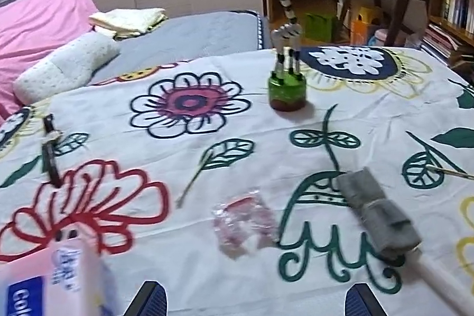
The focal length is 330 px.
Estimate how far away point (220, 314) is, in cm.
20.1
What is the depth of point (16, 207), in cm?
27.6
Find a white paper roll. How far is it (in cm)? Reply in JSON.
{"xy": [465, 308], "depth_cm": 18.5}
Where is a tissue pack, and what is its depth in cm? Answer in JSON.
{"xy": [42, 308], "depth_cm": 14.9}
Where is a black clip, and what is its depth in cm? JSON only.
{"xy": [50, 150], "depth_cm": 31.9}
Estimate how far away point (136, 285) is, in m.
0.216
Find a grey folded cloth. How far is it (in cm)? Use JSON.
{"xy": [380, 213], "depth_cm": 22.5}
